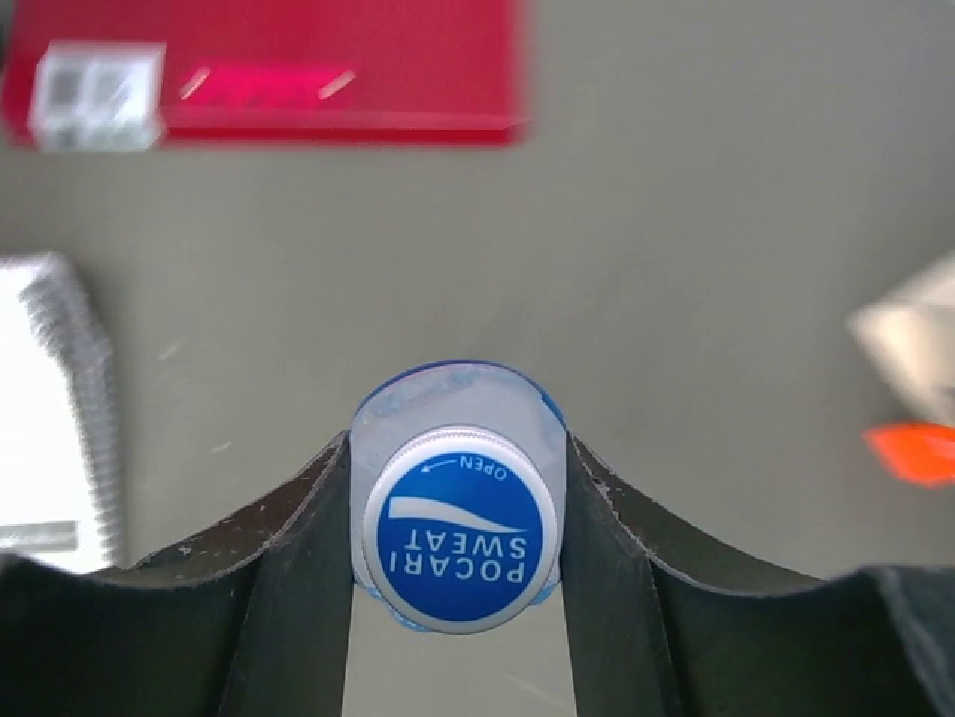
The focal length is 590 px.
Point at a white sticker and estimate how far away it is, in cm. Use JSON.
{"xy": [94, 103], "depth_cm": 35.4}
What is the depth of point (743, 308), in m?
0.37
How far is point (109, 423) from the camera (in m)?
0.35
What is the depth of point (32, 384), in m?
0.34
